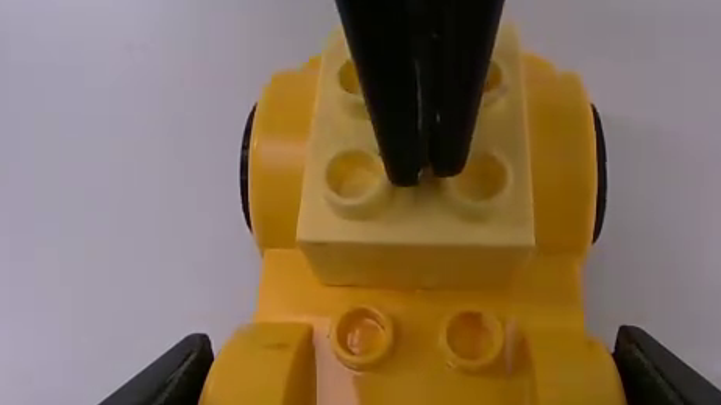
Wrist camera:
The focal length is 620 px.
The pale brick near <417, 229>: offset from the fingertips, in the hand frame (mm)? Number only. Count right and up and forward as positive.
Answer: 0, 26, -1
